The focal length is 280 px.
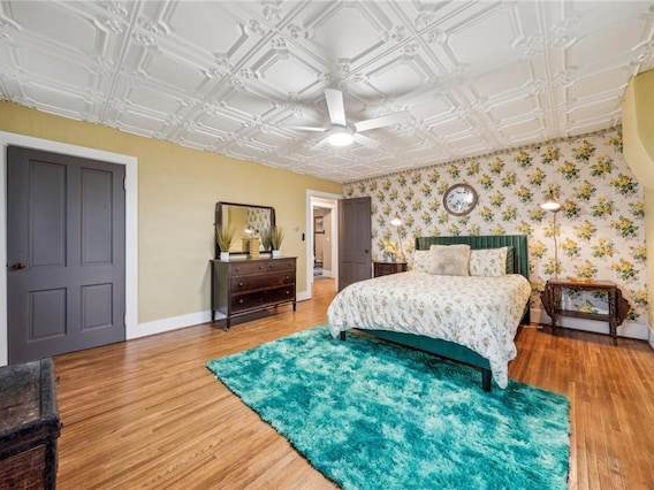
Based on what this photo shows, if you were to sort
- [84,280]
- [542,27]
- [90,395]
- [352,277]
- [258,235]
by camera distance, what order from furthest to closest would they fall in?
[352,277] → [258,235] → [84,280] → [90,395] → [542,27]

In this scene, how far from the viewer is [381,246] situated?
5.80 meters

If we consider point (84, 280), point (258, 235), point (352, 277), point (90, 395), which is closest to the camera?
point (90, 395)

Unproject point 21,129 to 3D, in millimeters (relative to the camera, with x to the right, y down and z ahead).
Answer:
(-3046, -1158, 2956)

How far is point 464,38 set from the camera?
183 cm

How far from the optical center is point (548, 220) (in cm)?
377

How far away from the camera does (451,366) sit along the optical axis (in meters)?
2.55

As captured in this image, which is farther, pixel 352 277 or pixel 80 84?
pixel 352 277

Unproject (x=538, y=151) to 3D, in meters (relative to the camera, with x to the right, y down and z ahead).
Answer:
(3.08, -1.36, 3.83)

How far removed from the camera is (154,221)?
384cm

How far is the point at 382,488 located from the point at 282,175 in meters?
4.80

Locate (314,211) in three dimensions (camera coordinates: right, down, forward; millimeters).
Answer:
(-367, -1159, 9540)

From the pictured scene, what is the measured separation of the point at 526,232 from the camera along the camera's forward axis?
13.0 ft

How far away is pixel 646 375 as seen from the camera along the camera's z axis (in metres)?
2.28

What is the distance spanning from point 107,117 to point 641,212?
6.32 meters

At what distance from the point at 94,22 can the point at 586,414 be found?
4174 millimetres

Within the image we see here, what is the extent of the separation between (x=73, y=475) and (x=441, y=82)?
3.60 m

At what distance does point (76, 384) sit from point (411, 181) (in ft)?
17.5

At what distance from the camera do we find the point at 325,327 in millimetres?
3816

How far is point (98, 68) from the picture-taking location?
7.57 ft

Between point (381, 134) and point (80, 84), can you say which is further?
point (381, 134)

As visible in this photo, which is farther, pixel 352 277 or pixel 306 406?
pixel 352 277

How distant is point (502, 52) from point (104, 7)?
2.61 meters
